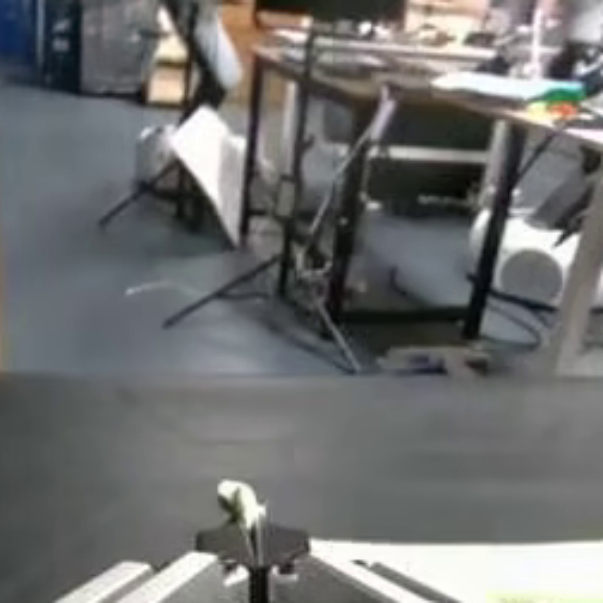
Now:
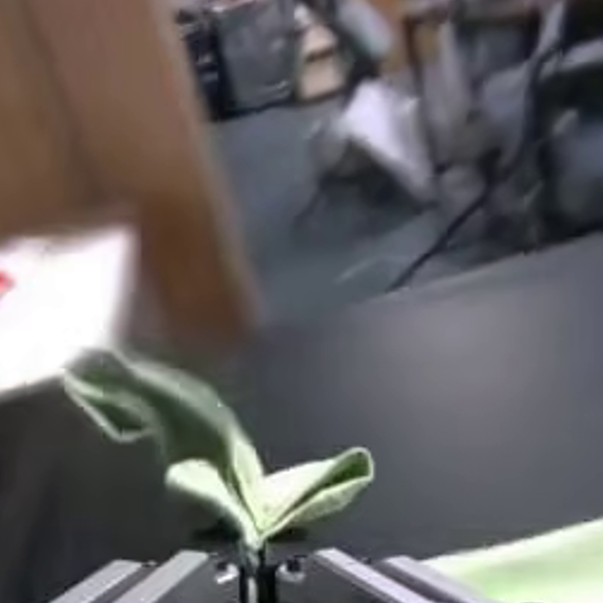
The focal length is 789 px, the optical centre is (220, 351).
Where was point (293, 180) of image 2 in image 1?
[110, 177]
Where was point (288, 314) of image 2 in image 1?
[59, 314]
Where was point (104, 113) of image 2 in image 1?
out of view
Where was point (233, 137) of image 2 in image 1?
[61, 114]
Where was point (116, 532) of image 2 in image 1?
out of view
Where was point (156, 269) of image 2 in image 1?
out of view
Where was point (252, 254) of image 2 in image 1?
[43, 240]
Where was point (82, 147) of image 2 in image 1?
out of view
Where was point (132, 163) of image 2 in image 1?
out of view
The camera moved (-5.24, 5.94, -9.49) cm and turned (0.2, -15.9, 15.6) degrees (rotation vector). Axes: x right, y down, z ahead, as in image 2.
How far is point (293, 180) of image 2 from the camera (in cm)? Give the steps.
Match in image 1: (110, 177)
Lens distortion: small
Without the rotation = (110, 177) rotated by (-0.2, 15.9, -15.6) degrees = (285, 187)
Shift in x = 285 - 293 = -8 px, too small to triangulate
Depth by eye ≈ 404.8 cm
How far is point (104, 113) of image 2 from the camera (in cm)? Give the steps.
Match in image 1: out of view, so can't triangulate
Depth by eye ≈ 117.4 cm
